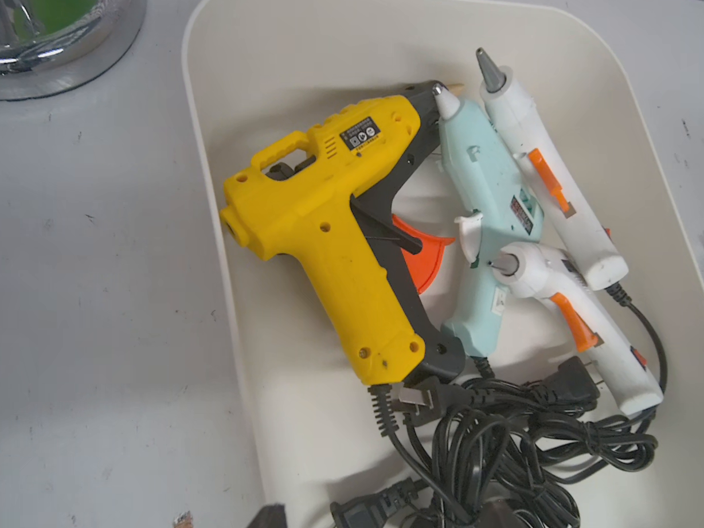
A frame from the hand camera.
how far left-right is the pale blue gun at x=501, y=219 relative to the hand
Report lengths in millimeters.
93 mm to the right

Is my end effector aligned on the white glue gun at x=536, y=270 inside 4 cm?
no

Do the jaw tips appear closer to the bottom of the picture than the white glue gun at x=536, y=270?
yes

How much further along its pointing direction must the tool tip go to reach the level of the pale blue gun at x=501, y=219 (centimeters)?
15.8 cm

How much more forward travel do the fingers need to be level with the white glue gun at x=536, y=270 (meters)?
0.129 m

